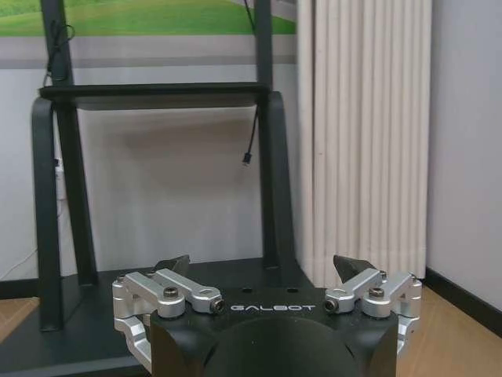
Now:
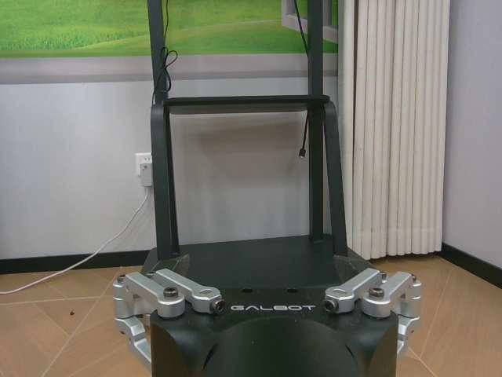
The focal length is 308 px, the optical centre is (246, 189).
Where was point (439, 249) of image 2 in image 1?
[423, 276]
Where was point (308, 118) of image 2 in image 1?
[258, 114]
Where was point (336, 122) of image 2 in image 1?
[283, 118]
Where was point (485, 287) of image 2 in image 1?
[478, 336]
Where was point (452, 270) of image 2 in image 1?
[437, 307]
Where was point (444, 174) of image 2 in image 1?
[427, 185]
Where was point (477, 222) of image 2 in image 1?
[467, 247]
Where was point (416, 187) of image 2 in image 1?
[391, 201]
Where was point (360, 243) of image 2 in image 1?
[323, 269]
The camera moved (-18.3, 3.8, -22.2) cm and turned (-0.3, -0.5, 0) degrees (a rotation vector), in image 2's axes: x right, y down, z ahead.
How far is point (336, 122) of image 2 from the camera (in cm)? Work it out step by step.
Same point in image 1: (283, 118)
Lens distortion: small
Without the rotation = (283, 118) rotated by (0.3, 0.5, 0) degrees = (286, 116)
Disparity in x = 286 - 336 = -50 px
Pixels from centre = 286 - 246 = 40 px
Depth = (focal length * move right - pixels from centre * move ahead) / disparity = (308 * (-18.3) - 40 * (-22.2)) / (-50) = (-5636.4 - (-888)) / (-50) = -4748.4 / (-50) = 95.0 cm
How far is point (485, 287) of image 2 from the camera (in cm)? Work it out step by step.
Same point in image 1: (478, 336)
Lens distortion: small
Without the rotation = (478, 336) rotated by (0.3, 0.5, 0) degrees = (482, 335)
Disparity in y = 335 - 287 = 48 px
Pixels from centre = 335 - 189 = 146 px
Depth = (focal length * move down - pixels from centre * move ahead) / disparity = (308 * 3.8 - 146 * (-22.2)) / 48 = (1170.4 - (-3241.2)) / 48 = 4411.6 / 48 = 91.9 cm
